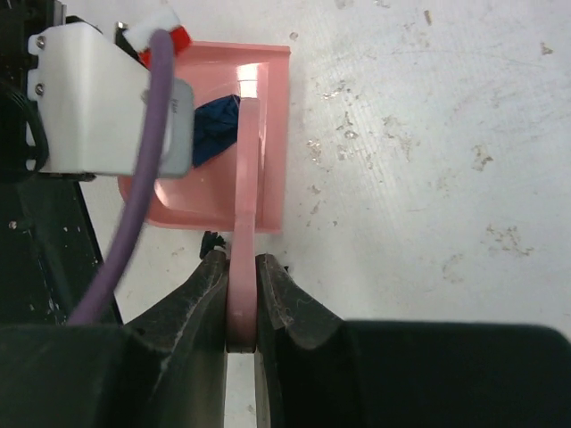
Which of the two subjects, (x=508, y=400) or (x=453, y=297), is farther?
(x=453, y=297)

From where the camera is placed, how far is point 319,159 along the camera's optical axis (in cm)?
34.0

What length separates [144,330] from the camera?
0.232 feet

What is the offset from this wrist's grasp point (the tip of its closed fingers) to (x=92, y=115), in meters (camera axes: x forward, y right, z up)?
(-0.013, -0.054, 0.054)

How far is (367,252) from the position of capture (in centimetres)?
34.0

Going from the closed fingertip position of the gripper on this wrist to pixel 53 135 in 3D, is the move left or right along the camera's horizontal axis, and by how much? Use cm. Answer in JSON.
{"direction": "left", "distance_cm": 8.1}

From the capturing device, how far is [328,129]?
0.339 m

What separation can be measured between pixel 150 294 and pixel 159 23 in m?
0.288

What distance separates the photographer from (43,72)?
0.154m

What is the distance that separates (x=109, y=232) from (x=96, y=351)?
0.368m

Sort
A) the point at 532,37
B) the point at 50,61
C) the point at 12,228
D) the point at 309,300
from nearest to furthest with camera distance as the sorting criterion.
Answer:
the point at 309,300 < the point at 50,61 < the point at 532,37 < the point at 12,228

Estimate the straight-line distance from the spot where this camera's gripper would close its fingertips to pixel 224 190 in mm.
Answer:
154

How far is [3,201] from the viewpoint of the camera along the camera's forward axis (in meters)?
0.369

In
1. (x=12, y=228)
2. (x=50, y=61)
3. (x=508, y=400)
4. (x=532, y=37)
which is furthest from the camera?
(x=12, y=228)

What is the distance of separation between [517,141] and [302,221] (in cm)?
18.3

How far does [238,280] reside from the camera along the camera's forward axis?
4.62 inches

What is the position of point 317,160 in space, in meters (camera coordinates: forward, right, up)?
(0.341, 0.027, 0.047)

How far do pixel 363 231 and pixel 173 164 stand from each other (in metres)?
0.218

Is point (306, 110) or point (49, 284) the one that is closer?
point (306, 110)

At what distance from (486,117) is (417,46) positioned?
8.0 cm

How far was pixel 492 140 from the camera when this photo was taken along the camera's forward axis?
327 mm

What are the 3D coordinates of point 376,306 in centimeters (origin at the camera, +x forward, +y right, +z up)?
(34.1, 7.7, -7.9)

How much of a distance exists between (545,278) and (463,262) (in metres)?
0.062

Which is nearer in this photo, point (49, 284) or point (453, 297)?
point (453, 297)

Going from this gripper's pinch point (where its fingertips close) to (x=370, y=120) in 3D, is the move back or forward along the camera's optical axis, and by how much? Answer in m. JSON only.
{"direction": "forward", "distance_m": 0.187}

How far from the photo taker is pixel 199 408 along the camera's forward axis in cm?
6.1

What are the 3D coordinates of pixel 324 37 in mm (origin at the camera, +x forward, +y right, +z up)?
(336, 33, 152)
